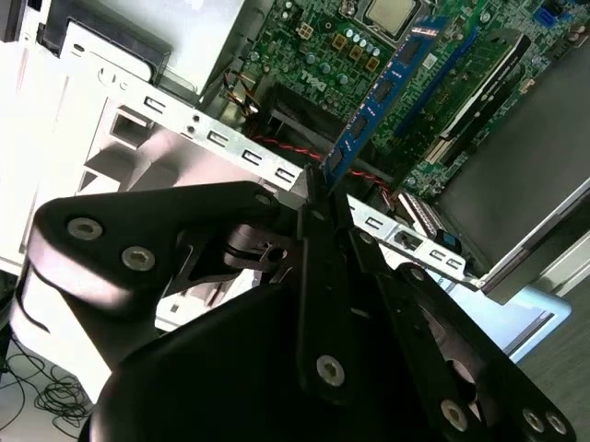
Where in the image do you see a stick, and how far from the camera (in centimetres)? (x=383, y=87), 14.3cm
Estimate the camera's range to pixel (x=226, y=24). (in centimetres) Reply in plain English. Pixel (x=226, y=24) sits about 19.1cm away.
